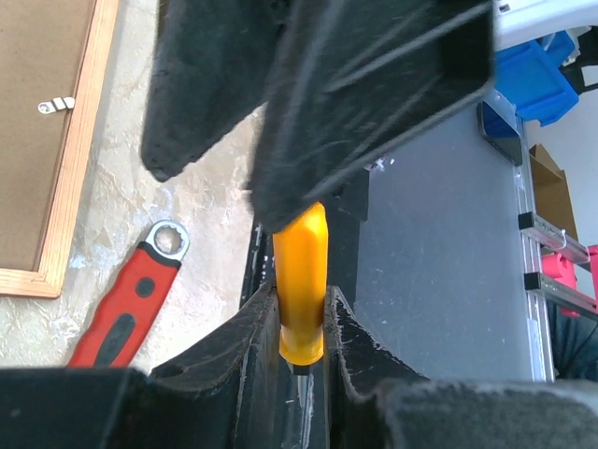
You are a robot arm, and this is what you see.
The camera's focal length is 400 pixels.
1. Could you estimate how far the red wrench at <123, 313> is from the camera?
10.6 inches
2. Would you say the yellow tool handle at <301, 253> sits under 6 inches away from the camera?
yes
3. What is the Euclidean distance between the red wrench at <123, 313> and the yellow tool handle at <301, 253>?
7.9 inches
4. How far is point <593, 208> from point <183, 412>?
101.5 inches
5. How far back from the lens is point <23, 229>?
10.0 inches
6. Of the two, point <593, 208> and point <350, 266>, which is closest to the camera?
point <350, 266>
